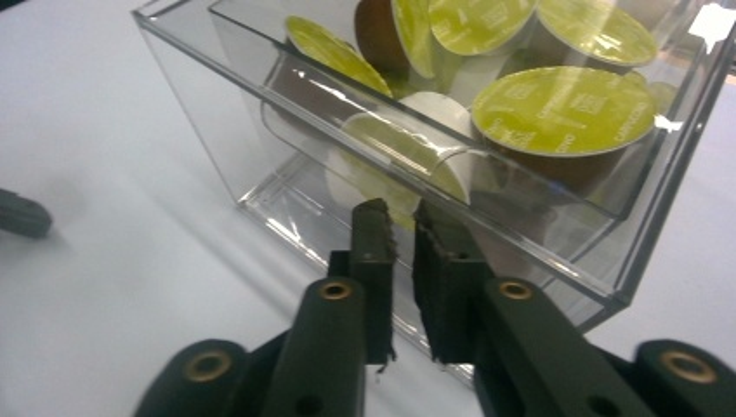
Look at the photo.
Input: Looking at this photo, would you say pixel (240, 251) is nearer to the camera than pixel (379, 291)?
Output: No
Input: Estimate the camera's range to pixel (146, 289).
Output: From where the picture was taken, pixel (146, 289) is about 18.6 centimetres away.
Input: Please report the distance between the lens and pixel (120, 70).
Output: Pixel (120, 70) lies at roughly 28.1 centimetres from the camera.
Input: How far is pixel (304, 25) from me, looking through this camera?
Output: Looking through the camera, pixel (304, 25) is about 15.8 centimetres away.
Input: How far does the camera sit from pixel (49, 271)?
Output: The z-distance from the camera to pixel (49, 271) is 19.2 centimetres.
